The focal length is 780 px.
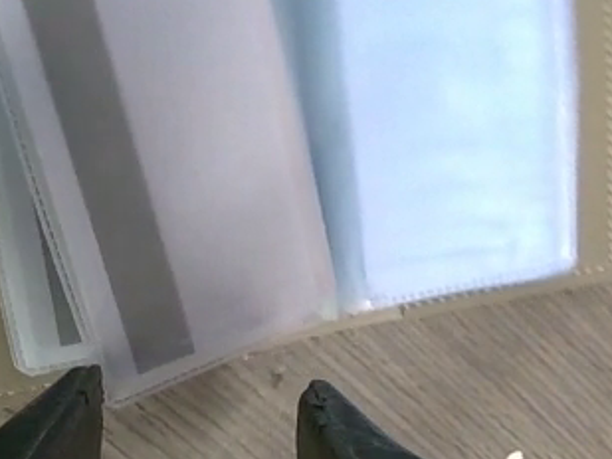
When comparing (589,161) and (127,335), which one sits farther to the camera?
(589,161)

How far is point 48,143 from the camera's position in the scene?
146 mm

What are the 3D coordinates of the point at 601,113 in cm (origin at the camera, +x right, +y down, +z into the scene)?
(7.0, -2.7, 19.8)

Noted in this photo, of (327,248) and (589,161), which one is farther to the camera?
(589,161)

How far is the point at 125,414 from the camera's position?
171 millimetres

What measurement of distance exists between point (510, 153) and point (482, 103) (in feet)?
0.044

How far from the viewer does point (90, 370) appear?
14.1 cm

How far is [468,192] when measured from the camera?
0.595 feet

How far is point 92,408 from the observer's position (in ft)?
0.432

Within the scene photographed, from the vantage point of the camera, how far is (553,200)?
0.191 meters

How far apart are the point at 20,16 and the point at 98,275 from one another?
52 millimetres

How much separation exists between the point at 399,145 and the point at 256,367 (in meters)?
0.059

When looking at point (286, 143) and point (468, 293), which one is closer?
point (286, 143)

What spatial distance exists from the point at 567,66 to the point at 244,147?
3.20 inches

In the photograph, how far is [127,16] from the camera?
0.151m

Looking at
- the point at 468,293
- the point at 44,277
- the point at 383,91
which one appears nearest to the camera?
the point at 44,277

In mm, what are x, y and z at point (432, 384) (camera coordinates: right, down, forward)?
(31, 38, 193)

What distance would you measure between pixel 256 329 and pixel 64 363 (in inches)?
1.61

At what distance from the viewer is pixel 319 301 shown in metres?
0.170

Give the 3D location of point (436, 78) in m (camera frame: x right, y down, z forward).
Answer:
(0.028, -0.032, 0.176)

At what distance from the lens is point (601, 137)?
0.199 metres

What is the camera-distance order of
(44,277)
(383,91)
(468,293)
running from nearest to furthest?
(44,277) → (383,91) → (468,293)
